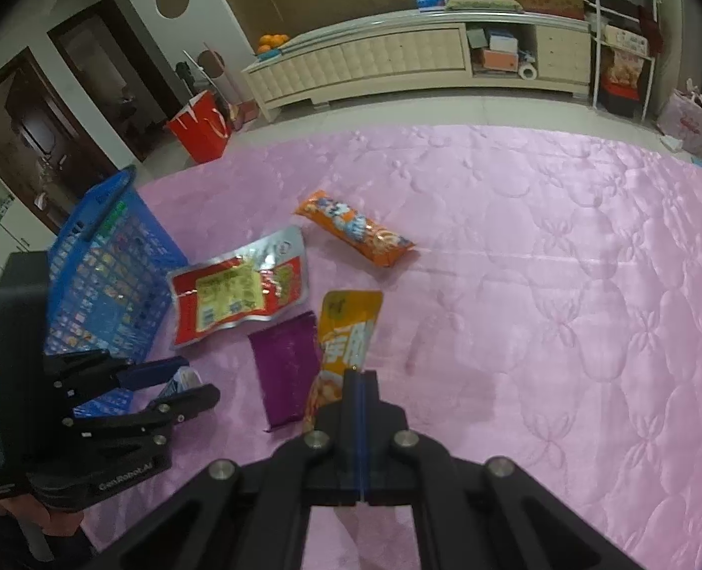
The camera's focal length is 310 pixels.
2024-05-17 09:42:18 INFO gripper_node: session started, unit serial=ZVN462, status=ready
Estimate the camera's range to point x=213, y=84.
Roughly 156.1 centimeters.
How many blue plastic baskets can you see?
There is one blue plastic basket.
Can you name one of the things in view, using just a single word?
Basket
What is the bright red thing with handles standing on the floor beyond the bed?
A red bag
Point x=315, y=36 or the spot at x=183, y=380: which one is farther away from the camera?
Point x=315, y=36, it's more distant.
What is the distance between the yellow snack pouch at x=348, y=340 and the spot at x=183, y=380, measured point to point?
roughly 12.4 centimeters
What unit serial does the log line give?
The unit serial in the log line is ZVN462.
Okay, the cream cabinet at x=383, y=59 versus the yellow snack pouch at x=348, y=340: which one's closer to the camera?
Closer: the yellow snack pouch
